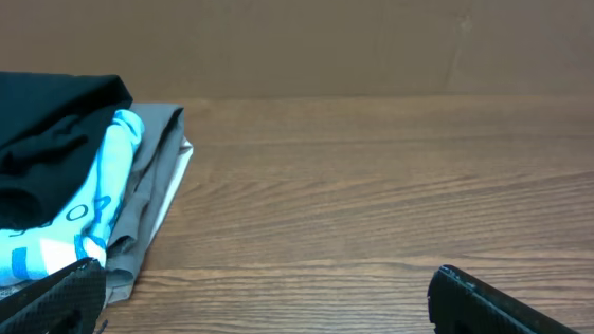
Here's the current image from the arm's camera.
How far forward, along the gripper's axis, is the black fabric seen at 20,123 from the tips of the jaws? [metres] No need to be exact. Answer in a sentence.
In the gripper's forward direction, the gap from the tips to the black fabric seen at 20,123 measures 0.18 m.
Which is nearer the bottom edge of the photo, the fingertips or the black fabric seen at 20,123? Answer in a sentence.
The fingertips are nearer the bottom of the photo than the black fabric seen at 20,123.
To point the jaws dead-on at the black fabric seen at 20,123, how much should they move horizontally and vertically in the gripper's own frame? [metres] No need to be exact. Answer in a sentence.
To center the black fabric seen at 20,123 on the tool axis, the gripper moves 0.20 m left and 0.02 m down.
